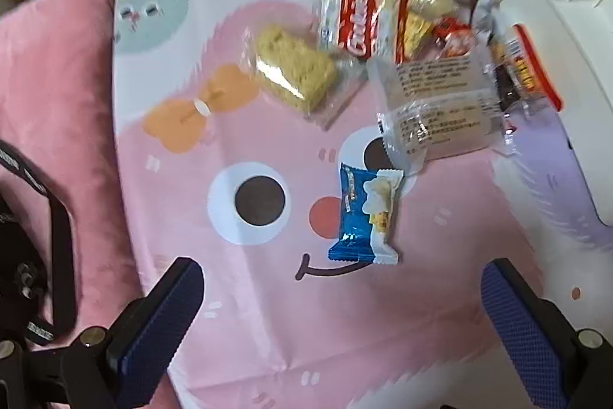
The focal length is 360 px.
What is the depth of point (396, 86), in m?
0.29
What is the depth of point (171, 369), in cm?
23.0
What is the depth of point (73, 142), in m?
0.41
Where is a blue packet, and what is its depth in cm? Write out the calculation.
Pixel: (368, 192)
Opposite edges: (362, 262), (372, 171)
Apparent span = sqrt((372 - 362)^2 + (262 - 171)^2) = 92 px
Physical span ≈ 7.1 cm
Distance = focal length * physical span / apparent span = 360 * 7.1 / 92 = 27.8 cm
